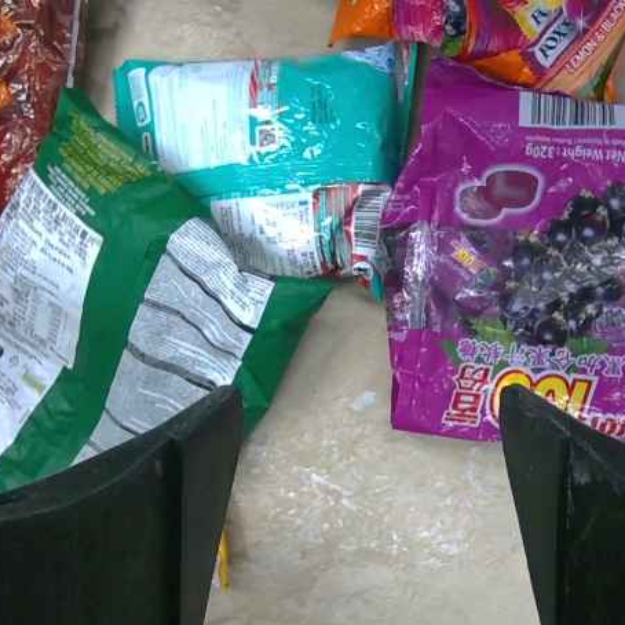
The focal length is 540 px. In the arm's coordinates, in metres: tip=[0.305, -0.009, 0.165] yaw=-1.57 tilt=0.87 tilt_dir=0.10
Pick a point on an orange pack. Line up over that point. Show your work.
Orange pack: at (544, 44)
Spot straight below the gripper: (396, 366)
Error right in the image ≈ 0.071 m
Error up in the image ≈ 0.154 m
Image right, in the arm's axes = (cos(yaw), sin(yaw)) = (cos(-1.57), sin(-1.57)) = (0.001, -1.000)
Image up, in the arm's axes = (-sin(yaw), cos(yaw)) = (1.000, 0.001)
Move = error right * image right + error up * image up = 0.071 * (0.001, -1.000) + 0.154 * (1.000, 0.001) = (0.154, -0.071) m
New position = tip + move = (0.305, -0.009) + (0.154, -0.071) = (0.459, -0.080) m
Length of the move = sqrt(0.154^2 + (-0.071)^2) = 0.170 m
Lined up to begin with (within 0.02 m)? 0.170 >= 0.02, so no
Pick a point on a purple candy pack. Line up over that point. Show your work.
Purple candy pack: at (549, 219)
Spot straight below the gripper: (396, 366)
Error right in the image ≈ 0.069 m
Error up in the image ≈ 0.065 m
Image right, in the arm's axes = (cos(yaw), sin(yaw)) = (cos(-1.57), sin(-1.57)) = (0.001, -1.000)
Image up, in the arm's axes = (-sin(yaw), cos(yaw)) = (1.000, 0.001)
Move = error right * image right + error up * image up = 0.069 * (0.001, -1.000) + 0.065 * (1.000, 0.001) = (0.065, -0.069) m
New position = tip + move = (0.305, -0.009) + (0.065, -0.069) = (0.370, -0.078) m
Length of the move = sqrt(0.065^2 + (-0.069)^2) = 0.095 m
Lined up to begin with (within 0.02 m)? 0.095 >= 0.02, so no
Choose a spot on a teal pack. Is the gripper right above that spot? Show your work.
Teal pack: at (289, 145)
Spot straight below the gripper: (396, 366)
Error right in the image ≈ -0.054 m
Error up in the image ≈ 0.108 m
Image right, in the arm's axes = (cos(yaw), sin(yaw)) = (cos(-1.57), sin(-1.57)) = (0.001, -1.000)
Image up, in the arm's axes = (-sin(yaw), cos(yaw)) = (1.000, 0.001)
Move = error right * image right + error up * image up = -0.054 * (0.001, -1.000) + 0.108 * (1.000, 0.001) = (0.108, 0.054) m
New position = tip + move = (0.305, -0.009) + (0.108, 0.054) = (0.413, 0.045) m
Length of the move = sqrt(0.108^2 + 0.054^2) = 0.121 m
Lined up (within 0.02 m)? 0.121 >= 0.02, so no
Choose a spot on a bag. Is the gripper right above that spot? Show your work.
Bag: at (121, 310)
Spot straight below the gripper: (396, 366)
Error right in the image ≈ -0.143 m
Error up in the image ≈ 0.027 m
Image right, in the arm's axes = (cos(yaw), sin(yaw)) = (cos(-1.57), sin(-1.57)) = (0.001, -1.000)
Image up, in the arm's axes = (-sin(yaw), cos(yaw)) = (1.000, 0.001)
Move = error right * image right + error up * image up = -0.143 * (0.001, -1.000) + 0.027 * (1.000, 0.001) = (0.027, 0.143) m
New position = tip + move = (0.305, -0.009) + (0.027, 0.143) = (0.332, 0.134) m
Length of the move = sqrt(0.027^2 + 0.143^2) = 0.146 m
Lined up (within 0.02 m)? 0.146 >= 0.02, so no
